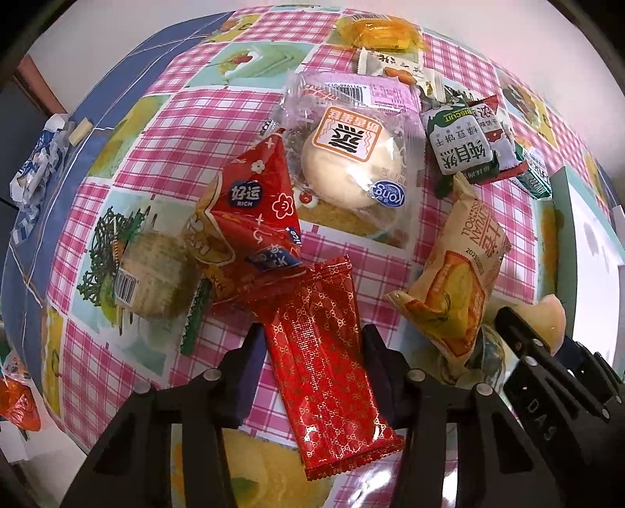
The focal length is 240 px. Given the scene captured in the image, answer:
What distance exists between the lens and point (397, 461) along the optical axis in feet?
0.359

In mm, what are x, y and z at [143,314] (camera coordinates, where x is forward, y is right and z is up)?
(111, -96, -27)

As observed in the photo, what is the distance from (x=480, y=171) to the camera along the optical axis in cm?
12.2

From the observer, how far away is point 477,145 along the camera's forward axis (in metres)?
0.113

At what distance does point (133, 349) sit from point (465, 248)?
21.1 centimetres

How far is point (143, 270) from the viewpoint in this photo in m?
0.115

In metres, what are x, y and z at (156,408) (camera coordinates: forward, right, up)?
(0.057, -0.051, -0.046)

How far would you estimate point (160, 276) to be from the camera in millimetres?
115

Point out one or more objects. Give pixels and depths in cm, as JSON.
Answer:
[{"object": "red patterned wafer packet", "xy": [328, 364], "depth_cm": 11.4}]

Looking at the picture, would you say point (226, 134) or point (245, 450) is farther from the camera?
point (226, 134)

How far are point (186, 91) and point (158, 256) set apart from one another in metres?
0.195

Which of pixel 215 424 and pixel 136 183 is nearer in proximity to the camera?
pixel 215 424

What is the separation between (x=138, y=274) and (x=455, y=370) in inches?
8.03

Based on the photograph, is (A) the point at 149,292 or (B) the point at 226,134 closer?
(A) the point at 149,292

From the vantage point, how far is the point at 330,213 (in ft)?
0.476

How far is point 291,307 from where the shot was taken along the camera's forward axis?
11.9cm

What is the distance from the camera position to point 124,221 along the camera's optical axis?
0.144 meters

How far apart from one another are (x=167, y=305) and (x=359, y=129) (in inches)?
5.37
